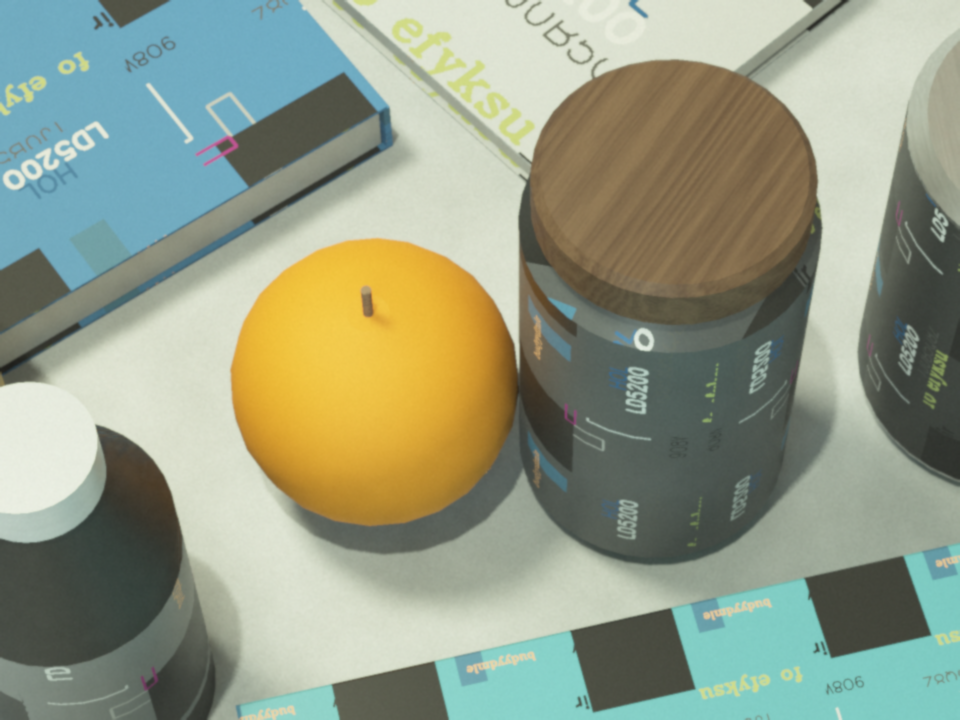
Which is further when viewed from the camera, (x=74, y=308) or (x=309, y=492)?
(x=74, y=308)

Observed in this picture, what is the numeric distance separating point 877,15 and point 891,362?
135 mm

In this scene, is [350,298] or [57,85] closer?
[350,298]

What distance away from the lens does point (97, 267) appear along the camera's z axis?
2.224ft

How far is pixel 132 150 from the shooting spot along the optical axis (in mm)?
696

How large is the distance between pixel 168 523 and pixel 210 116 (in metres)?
0.168

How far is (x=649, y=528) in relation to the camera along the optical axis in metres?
0.635

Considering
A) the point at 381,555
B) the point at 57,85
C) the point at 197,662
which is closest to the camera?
the point at 197,662

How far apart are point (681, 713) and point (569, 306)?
0.091m

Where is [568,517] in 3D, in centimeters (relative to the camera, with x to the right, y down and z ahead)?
(2.2, 3.8, 64.7)

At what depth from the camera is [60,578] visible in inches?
21.53

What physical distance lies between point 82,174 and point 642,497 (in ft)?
0.582

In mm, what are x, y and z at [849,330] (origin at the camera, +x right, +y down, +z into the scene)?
(96, -8, 687)

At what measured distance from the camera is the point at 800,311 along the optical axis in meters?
0.579

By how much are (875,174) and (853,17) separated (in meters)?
0.053

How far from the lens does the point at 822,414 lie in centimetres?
67.5

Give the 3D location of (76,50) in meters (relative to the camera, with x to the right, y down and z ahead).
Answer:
(-0.108, -0.083, 0.712)

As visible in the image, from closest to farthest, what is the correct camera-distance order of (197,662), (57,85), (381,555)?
(197,662) → (381,555) → (57,85)

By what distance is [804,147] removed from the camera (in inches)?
22.22

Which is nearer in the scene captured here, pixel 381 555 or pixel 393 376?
pixel 393 376

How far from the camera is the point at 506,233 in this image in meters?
0.704

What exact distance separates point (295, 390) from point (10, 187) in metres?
0.121

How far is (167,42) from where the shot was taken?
0.713m
